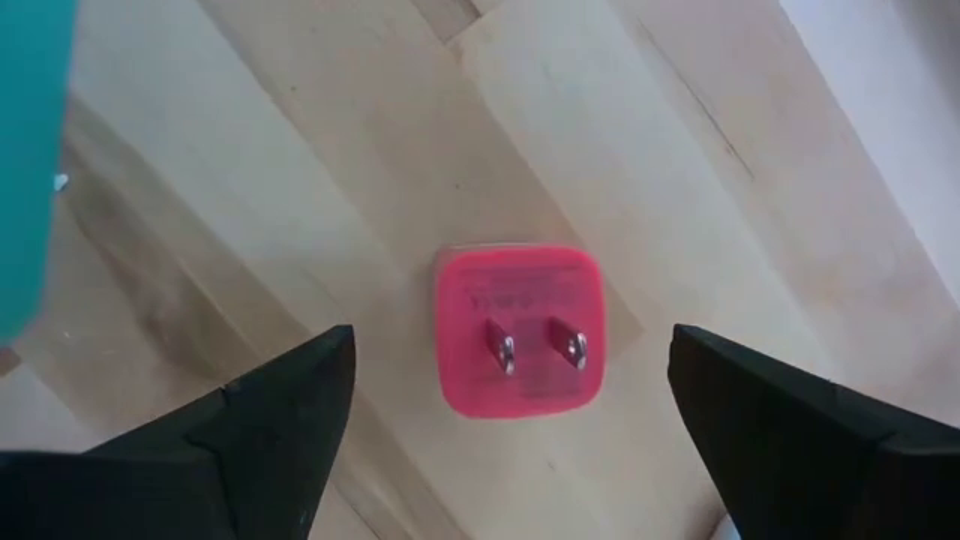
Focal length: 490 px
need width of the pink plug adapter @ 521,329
Roughly 3.5 centimeters

